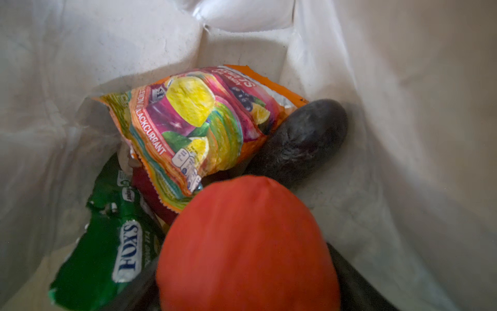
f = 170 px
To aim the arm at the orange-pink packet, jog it 3.2 centimetres left and 5.0 centimetres up.
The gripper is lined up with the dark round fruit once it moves 3.7 centimetres right and 4.6 centimetres up.
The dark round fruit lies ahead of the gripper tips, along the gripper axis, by 4.3 centimetres.
